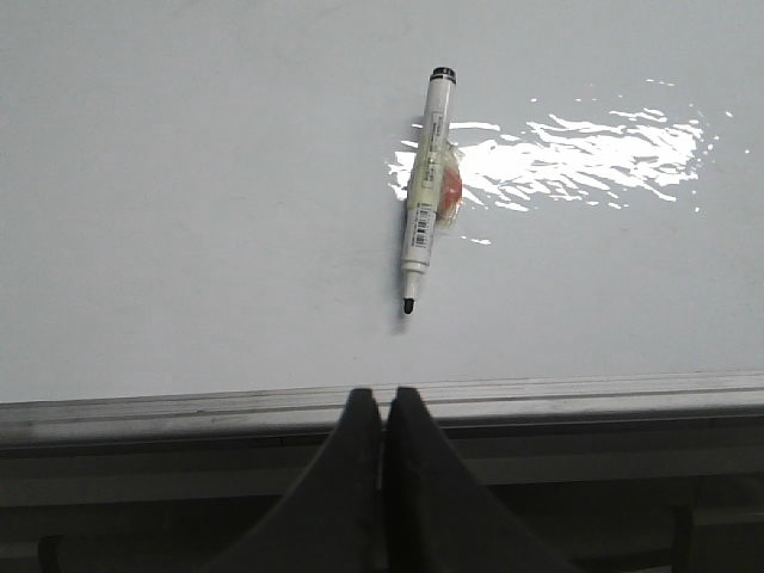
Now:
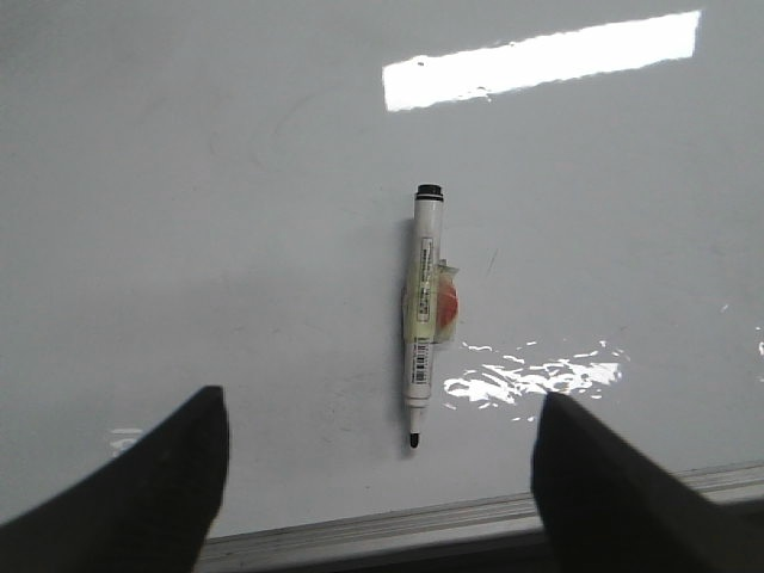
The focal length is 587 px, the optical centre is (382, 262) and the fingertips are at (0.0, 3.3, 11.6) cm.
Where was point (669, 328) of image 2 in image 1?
[671, 235]
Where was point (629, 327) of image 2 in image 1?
[631, 230]
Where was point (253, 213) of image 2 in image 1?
[269, 98]
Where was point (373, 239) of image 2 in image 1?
[382, 130]
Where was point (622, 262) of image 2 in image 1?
[625, 169]
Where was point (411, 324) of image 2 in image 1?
[415, 192]
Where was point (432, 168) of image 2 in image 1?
[447, 61]
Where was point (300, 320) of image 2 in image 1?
[303, 195]
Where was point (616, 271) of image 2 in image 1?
[619, 177]
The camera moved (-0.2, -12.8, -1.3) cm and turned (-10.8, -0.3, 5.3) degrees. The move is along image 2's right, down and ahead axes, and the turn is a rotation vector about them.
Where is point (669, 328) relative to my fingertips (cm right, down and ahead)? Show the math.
In image 1: (671, 235)
Lens distortion: small
Without the rotation = (671, 235) rotated by (10.8, 0.3, -5.3) degrees = (675, 94)
Disparity in y = 94 − 328 = -234 px
Pixels from centre = 94 − 262 = -168 px
Depth = (focal length × move down − pixels from centre × move ahead) / disparity = (587 × (-12.8) − (-168) × (-1.3)) / (-234) = (-7513.6 − 218.4) / (-234) = -7732 / (-234) = 33.0 cm
Right of the camera ≈ 15.9 cm
Down from the camera ≈ 3.7 cm
From the fingertips = (right, down, depth) − fingertips = (15.9, 3.7, 33.0) − (0.0, 3.3, 11.6) = (15.9, 0.4, 21.4) cm
Is that point where the fingertips would close? no
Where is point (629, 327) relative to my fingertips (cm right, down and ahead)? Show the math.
In image 1: (631, 230)
Lens distortion: small
Without the rotation = (631, 230) rotated by (10.8, 0.3, -5.3) degrees = (633, 92)
Disparity in y = 92 − 327 = -235 px
Pixels from centre = 92 − 262 = -170 px
Depth = (focal length × move down − pixels from centre × move ahead) / disparity = (587 × (-12.8) − (-170) × (-1.3)) / (-235) = (-7513.6 − 221) / (-235) = -7734.6 / (-235) = 32.9 cm
Right of the camera ≈ 13.7 cm
Down from the camera ≈ 3.6 cm
From the fingertips = (right, down, depth) − fingertips = (13.7, 3.6, 32.9) − (0.0, 3.3, 11.6) = (13.7, 0.3, 21.3) cm
Is that point where the fingertips would close? no
